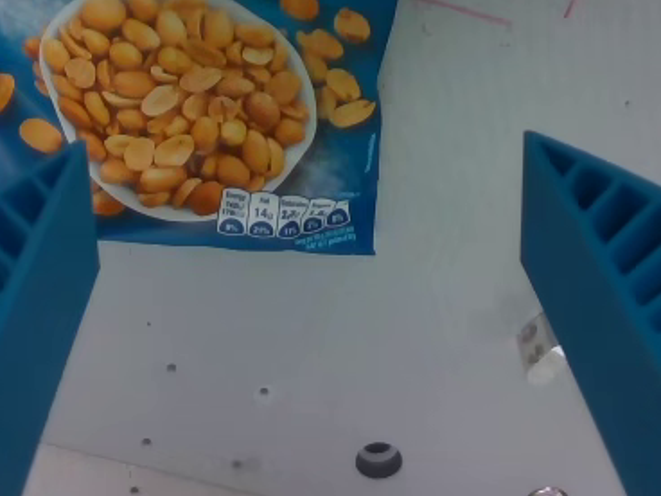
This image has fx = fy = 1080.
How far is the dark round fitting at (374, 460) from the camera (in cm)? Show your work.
True span ~ 1.9 cm
Endpoints: (356, 460), (401, 460)
Span in pixels = 401 - 356 = 45 px
Depth = focal length * true span / span in pixels = 1080 * 1.9 / 45 = 45.6 cm
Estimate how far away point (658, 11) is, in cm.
36.7
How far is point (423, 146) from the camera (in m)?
0.391
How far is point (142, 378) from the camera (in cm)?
43.8
